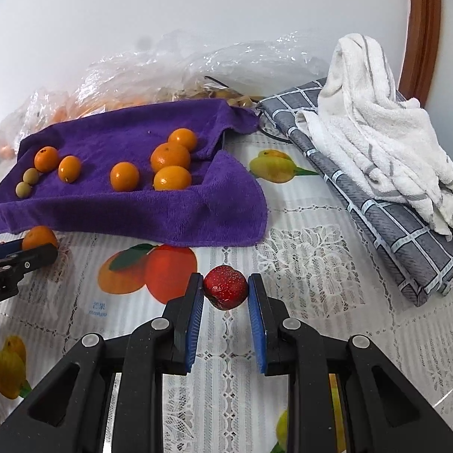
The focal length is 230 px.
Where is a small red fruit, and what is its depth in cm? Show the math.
Pixel: (226, 291)
Endpoints: (212, 269), (239, 305)
Size in the image = √((239 − 212)² + (305 − 269)²) = 45 px
Real size ≈ 2.3 cm
Distance = focal length × real size / size in the image = 230 × 2.3 / 45 = 11.8 cm
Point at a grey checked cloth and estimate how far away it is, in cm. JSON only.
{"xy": [408, 229], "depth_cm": 14.7}
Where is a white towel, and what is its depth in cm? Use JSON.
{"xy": [389, 132], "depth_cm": 16.4}
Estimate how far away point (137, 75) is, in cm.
31.8
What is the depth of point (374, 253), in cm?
16.6
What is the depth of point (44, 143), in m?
0.28
